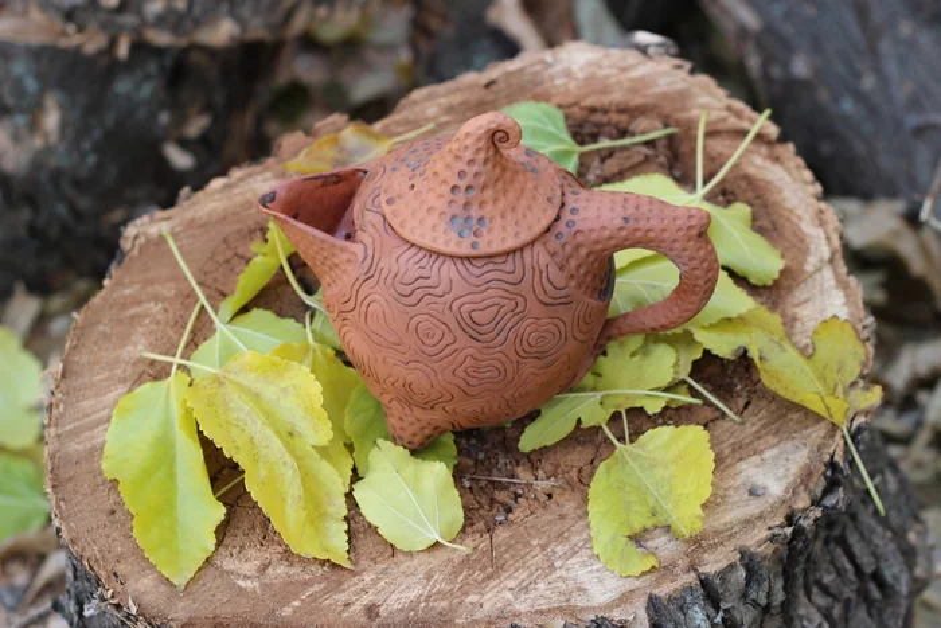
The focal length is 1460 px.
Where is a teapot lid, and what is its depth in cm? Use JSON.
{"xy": [472, 190], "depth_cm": 55.1}
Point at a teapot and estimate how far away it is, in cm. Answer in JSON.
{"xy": [477, 275], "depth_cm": 55.6}
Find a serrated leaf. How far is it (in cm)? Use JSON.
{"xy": [163, 478], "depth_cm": 59.2}
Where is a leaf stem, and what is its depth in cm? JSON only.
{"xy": [637, 393], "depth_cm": 62.8}
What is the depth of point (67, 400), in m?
0.634
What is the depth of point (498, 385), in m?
0.579
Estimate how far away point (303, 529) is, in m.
0.579
